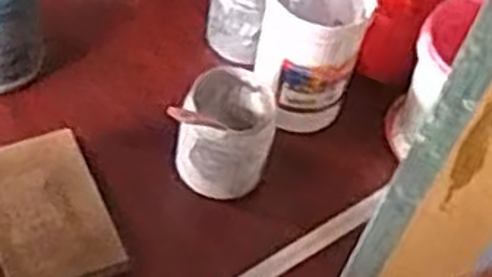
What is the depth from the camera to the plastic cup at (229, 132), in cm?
86.2
